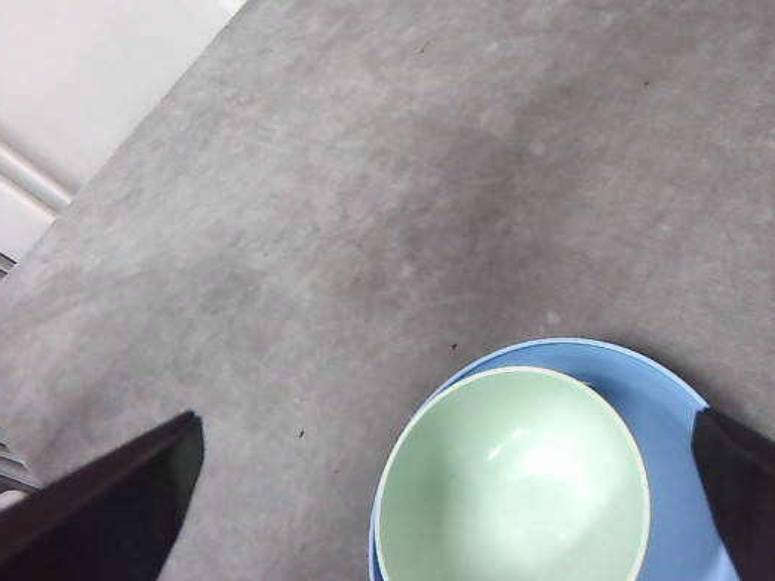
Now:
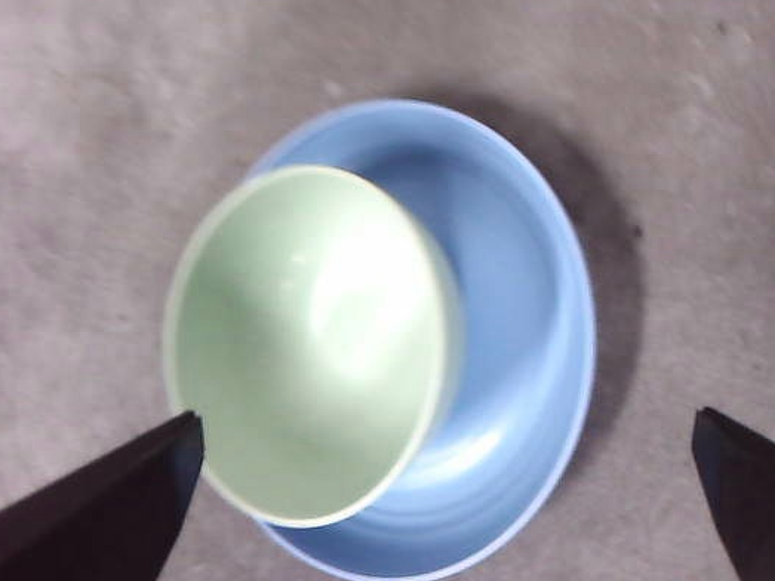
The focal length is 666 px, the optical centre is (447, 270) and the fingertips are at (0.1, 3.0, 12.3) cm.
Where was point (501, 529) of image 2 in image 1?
out of view
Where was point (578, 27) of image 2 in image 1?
[773, 343]
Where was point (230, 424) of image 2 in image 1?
[413, 573]
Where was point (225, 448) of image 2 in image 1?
out of view
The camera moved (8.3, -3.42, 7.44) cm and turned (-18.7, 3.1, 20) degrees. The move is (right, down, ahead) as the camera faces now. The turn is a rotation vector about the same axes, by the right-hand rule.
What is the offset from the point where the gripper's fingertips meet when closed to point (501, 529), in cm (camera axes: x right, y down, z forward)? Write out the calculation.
Match in image 1: out of view, so can't triangulate
Depth: about 25.3 cm
Right of the camera = (x - centre x) * depth / focal length = (501 - 447) * 25.3 / 666 = 2.1 cm
Down from the camera = (y - centre y) * depth / focal length = (529 - 270) * 25.3 / 666 = 9.8 cm
From the fingertips = (right, down, depth) - fingertips = (2.1, 9.8, 25.3) - (0.1, 3.0, 12.3) = (2.0, 6.8, 13.0) cm
Would the fingertips close on that exact spot? no
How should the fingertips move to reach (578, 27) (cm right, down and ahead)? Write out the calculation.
Match in image 1: (773, 343)
Lens distortion: small
Corrected for the turn = (773, 343) rotated by (18.7, -3.1, -20) degrees = (710, 14)
Shift in x = 710 - 578 = 132 px
Pixels from centre = 710 - 447 = 263 px
Depth = (focal length * move right - pixels from centre * move ahead) / shift = (666 * 8.3 - 263 * 7.44) / 132 = (5527.8 - 1956.72) / 132 = 3571.08 / 132 = 27.1 cm
Right of the camera = (x - centre x) * depth / focal length = (578 - 447) * 27.1 / 666 = 5.3 cm
Down from the camera = (y - centre y) * depth / focal length = (27 - 270) * 27.1 / 666 = -9.9 cm
From the fingertips = (right, down, depth) - fingertips = (5.3, -9.9, 27.1) - (0.1, 3.0, 12.3) = (5.2, -12.9, 14.8) cm
Would the fingertips close on that exact spot? no
